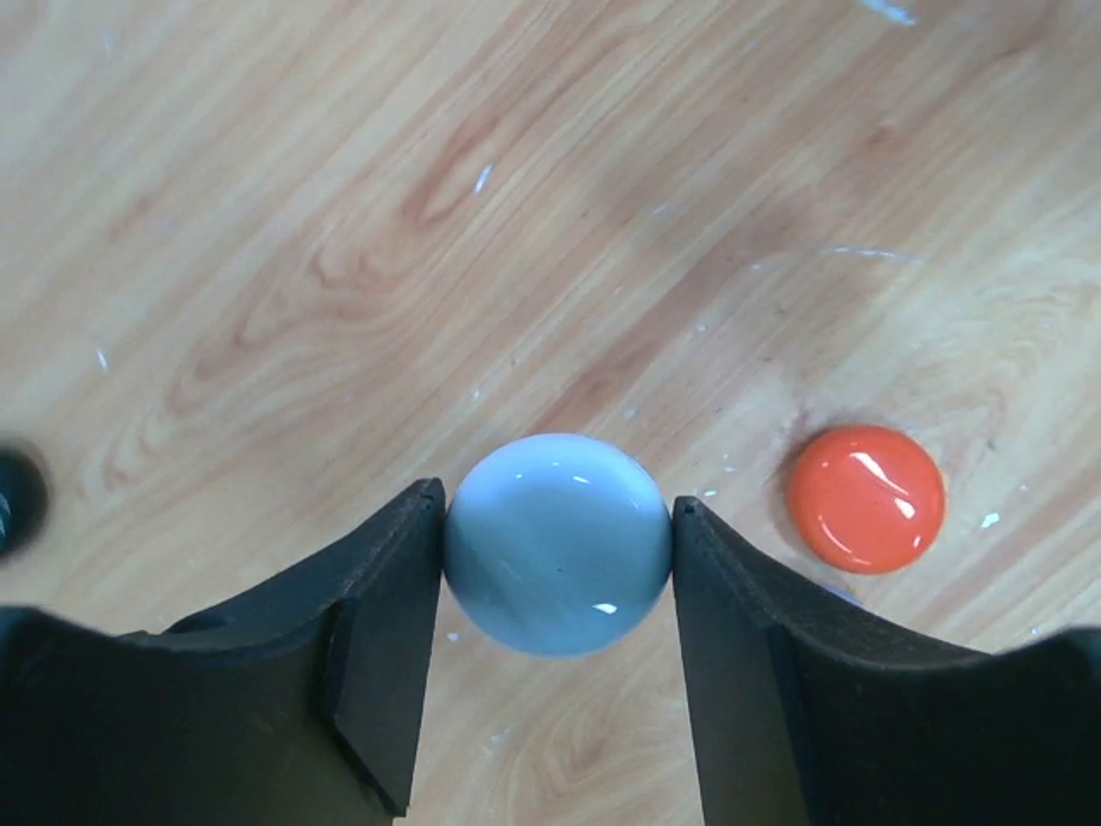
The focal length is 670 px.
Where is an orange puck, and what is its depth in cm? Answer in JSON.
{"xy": [866, 489], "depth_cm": 21.5}
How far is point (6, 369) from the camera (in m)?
0.266
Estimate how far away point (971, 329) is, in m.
0.233
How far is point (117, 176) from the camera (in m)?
0.264
